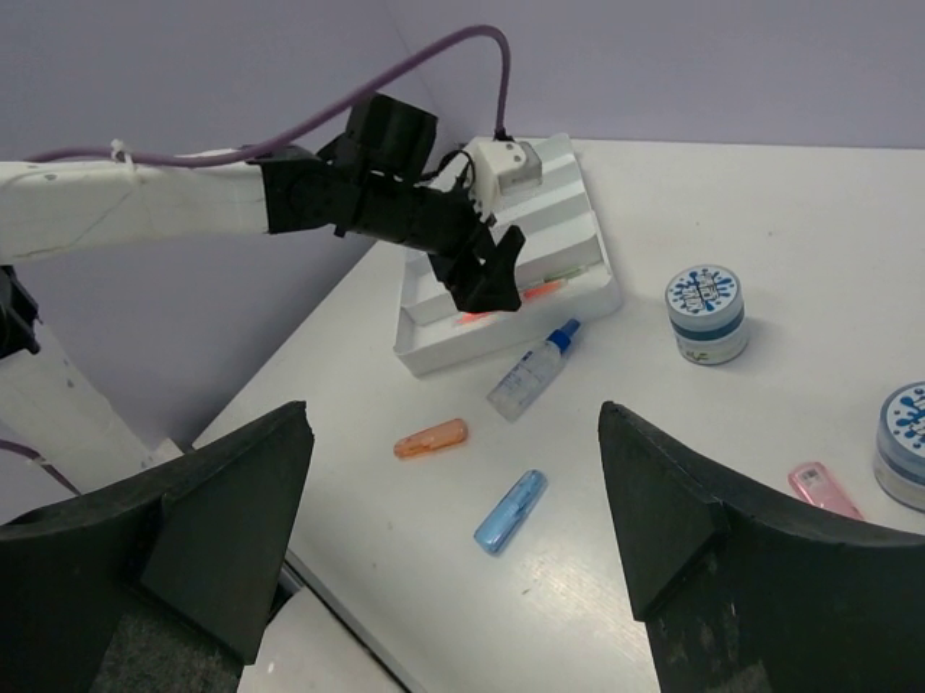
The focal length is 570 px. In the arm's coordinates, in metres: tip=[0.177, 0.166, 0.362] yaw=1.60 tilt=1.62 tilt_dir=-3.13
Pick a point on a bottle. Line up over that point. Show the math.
Bottle: at (541, 364)
Where the gripper would land: below the picture
Error right in the picture ≈ -0.075 m
Error up in the picture ≈ 0.298 m
Picture right, in the arm's axes = (cos(yaw), sin(yaw)) = (cos(1.60), sin(1.60)) = (-0.029, 1.000)
Picture up, in the arm's axes = (-sin(yaw), cos(yaw)) = (-1.000, -0.029)
Move = error right × picture right + error up × picture up = -0.075 × (-0.029, 1.000) + 0.298 × (-1.000, -0.029) = (-0.296, -0.084) m
Target = tip + move = (0.177, 0.166) + (-0.296, -0.084) = (-0.119, 0.082) m
Length of the move = √((-0.296)² + (-0.084)²) = 0.308 m
Lined up before moving (within 0.02 m)? 0.308 ≥ 0.02, so no
